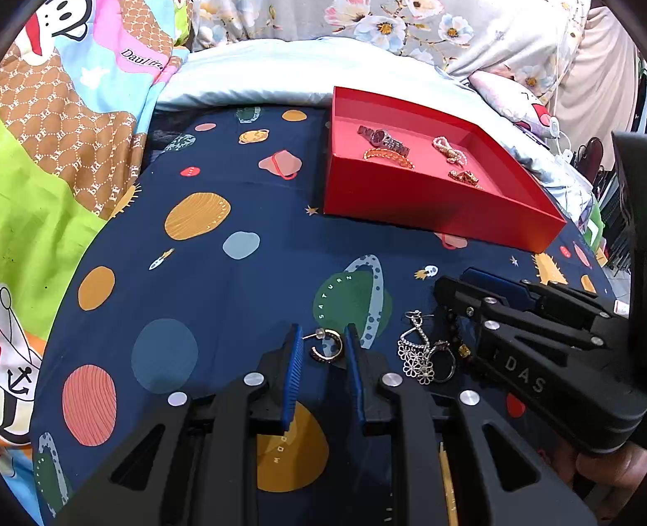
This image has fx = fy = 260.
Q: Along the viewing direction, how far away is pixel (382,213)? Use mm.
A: About 181 mm from the camera.
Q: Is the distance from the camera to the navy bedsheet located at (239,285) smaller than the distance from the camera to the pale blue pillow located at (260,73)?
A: Yes
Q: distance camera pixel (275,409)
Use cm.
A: That's 6.6 cm.
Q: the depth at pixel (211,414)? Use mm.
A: Its depth is about 61 mm.
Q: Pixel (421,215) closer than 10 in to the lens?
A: Yes
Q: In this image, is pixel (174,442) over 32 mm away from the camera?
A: Yes
